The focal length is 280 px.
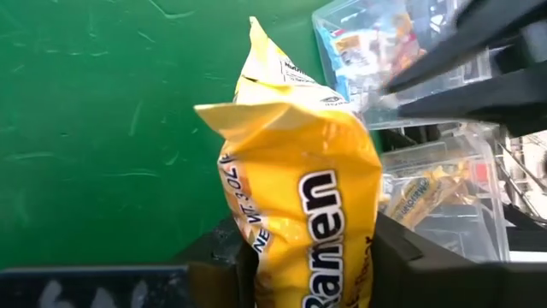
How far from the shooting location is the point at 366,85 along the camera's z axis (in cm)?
32.5

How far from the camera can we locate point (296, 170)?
63 mm

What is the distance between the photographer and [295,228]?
0.214ft

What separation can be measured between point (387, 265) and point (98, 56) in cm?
12.0

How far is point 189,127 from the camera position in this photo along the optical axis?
0.137 m

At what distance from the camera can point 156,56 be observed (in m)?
0.127

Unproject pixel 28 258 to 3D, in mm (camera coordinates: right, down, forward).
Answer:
(-71, 30, 79)

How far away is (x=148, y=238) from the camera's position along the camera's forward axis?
0.111 metres

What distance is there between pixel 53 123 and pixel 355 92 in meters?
0.296

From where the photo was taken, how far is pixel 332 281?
6.9 centimetres

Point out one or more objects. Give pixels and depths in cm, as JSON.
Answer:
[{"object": "yellow packet", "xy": [300, 256], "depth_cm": 6.7}]

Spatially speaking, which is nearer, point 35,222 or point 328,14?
point 35,222

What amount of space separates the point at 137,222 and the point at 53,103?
50mm

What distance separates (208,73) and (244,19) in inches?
2.57

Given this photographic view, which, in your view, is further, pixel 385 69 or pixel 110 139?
pixel 385 69

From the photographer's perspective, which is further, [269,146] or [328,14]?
[328,14]

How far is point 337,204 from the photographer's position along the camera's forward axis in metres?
0.065

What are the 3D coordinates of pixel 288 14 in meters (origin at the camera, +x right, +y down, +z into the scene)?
(0.012, -0.134, 0.259)
